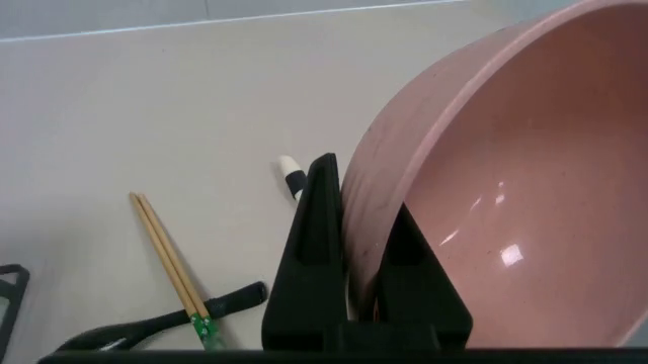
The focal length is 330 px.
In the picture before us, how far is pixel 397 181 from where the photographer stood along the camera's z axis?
7.3cm

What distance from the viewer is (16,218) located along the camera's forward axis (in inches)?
12.97

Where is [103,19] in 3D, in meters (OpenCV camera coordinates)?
(-0.359, -0.273, 0.540)

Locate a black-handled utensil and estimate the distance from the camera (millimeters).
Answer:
(162, 326), 259 millimeters

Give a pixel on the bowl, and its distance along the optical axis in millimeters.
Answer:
[506, 192], 151 millimeters

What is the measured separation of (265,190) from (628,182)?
30.6cm

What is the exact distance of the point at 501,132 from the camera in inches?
5.50

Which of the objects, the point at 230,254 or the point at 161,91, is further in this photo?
the point at 161,91

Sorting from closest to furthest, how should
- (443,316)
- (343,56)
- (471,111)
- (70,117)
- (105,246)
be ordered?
(443,316) → (471,111) → (105,246) → (70,117) → (343,56)

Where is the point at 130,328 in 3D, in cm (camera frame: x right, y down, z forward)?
(-14.6, 10.8, 24.9)

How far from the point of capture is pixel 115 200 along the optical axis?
35.2cm

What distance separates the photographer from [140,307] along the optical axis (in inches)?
11.08

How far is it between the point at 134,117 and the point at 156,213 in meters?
0.17

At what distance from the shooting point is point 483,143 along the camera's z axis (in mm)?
141

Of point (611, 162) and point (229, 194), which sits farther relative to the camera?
point (229, 194)

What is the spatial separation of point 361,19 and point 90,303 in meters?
0.67

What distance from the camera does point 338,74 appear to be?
0.55m

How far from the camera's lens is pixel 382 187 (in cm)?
7.8

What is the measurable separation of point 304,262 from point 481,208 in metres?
0.11
